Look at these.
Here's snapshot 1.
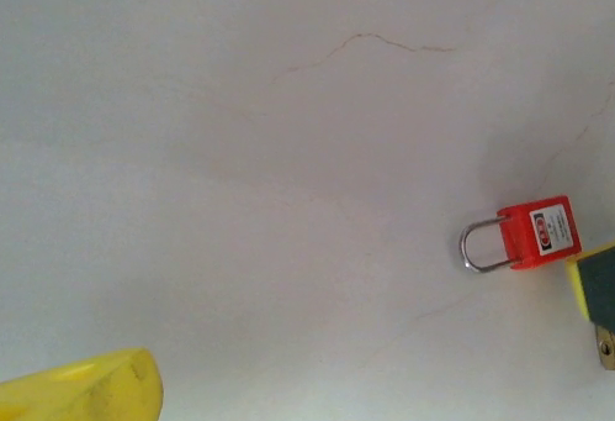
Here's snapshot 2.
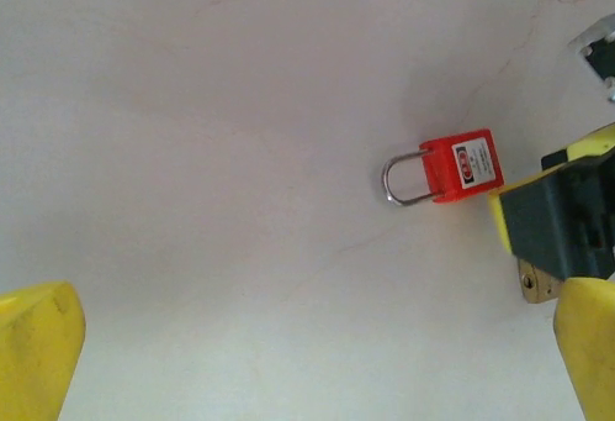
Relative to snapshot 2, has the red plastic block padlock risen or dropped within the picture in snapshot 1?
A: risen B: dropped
B
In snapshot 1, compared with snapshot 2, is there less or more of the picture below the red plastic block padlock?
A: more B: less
B
